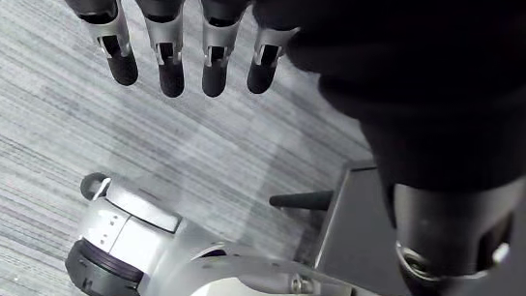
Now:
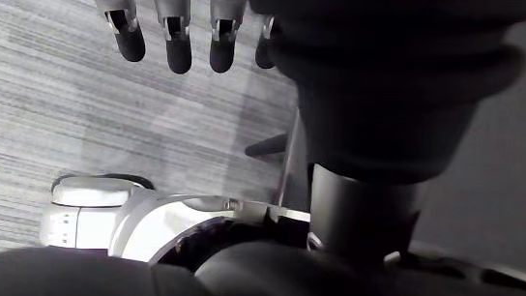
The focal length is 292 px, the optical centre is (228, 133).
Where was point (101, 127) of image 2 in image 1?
[137, 146]
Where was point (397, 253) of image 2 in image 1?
on the gripper
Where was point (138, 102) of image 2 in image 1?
[178, 129]
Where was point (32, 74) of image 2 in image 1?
[86, 82]
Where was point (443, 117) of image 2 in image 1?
on the gripper
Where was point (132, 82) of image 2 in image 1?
[177, 110]
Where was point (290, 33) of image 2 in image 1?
on the gripper
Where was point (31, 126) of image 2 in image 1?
[72, 131]
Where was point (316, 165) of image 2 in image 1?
on the gripper
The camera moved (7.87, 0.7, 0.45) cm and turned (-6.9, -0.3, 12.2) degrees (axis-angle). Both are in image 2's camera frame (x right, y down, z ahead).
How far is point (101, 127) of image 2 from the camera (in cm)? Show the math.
Same point in image 1: (137, 146)
Lens distortion: small
Corrected for the turn = (137, 146) rotated by (6.9, 0.3, -12.2) degrees = (140, 130)
Shift in x = 140 - 101 = 39 px
Pixels from centre = 140 - 228 = -88 px
Depth = (focal length * move right - pixels from centre * move ahead) / shift = (292 * 7.87 - (-88) * 0.45) / 39 = (2298.04 - (-39.6)) / 39 = 2337.64 / 39 = 59.9 cm
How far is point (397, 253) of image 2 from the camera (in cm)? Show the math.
Same point in image 1: it moves with the camera, so can't triangulate
Estimated depth ~ 8.7 cm
